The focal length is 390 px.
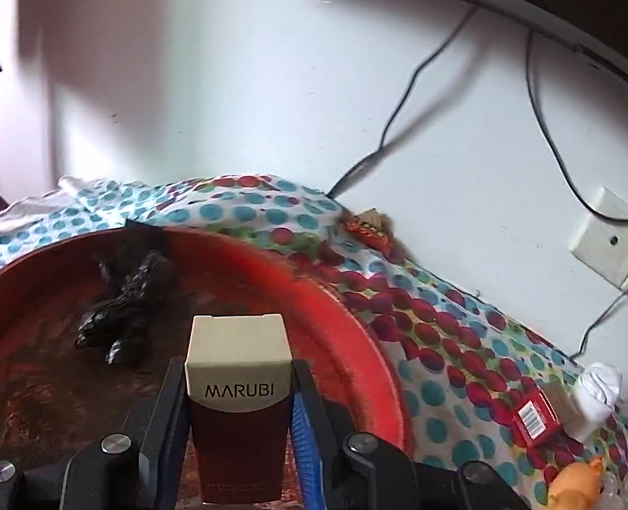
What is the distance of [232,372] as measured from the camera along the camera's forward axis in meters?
0.098

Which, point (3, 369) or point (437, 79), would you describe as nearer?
point (3, 369)

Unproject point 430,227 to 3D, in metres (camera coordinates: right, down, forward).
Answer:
(0.145, -0.035, 0.467)

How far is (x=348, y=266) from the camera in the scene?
1.430 ft

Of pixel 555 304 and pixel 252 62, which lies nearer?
pixel 555 304

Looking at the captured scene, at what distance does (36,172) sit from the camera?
0.882 meters

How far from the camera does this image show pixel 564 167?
358 millimetres

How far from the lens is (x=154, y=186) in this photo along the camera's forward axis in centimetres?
63.9

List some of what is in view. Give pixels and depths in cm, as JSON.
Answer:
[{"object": "box", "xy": [239, 411], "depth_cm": 10.0}, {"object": "crumpled black bag", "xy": [127, 311], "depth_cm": 25.2}]

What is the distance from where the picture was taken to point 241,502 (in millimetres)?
115

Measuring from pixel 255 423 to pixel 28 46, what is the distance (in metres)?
1.078

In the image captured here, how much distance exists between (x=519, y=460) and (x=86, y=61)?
92.8 cm

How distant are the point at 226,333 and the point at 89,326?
170mm

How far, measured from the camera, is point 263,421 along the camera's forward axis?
103 mm

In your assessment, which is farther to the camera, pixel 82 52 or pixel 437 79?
pixel 82 52

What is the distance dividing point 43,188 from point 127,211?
1.921ft

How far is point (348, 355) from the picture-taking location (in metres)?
0.310

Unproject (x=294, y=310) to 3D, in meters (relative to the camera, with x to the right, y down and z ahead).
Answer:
(-0.017, 0.049, 0.343)
